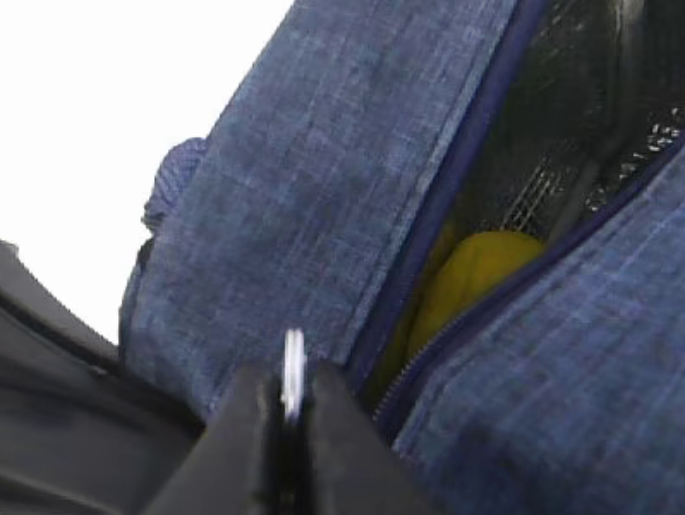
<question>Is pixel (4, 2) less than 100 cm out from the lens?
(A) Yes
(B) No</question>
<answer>A</answer>
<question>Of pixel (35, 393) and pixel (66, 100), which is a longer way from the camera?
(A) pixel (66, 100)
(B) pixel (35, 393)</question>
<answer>A</answer>
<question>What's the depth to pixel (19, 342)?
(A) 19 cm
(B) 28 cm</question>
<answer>A</answer>
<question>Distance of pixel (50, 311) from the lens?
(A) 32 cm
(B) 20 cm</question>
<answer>B</answer>
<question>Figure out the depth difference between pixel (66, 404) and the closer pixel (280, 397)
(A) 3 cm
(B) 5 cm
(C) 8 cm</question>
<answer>C</answer>
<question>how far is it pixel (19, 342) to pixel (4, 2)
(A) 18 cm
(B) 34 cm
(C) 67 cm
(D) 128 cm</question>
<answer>C</answer>
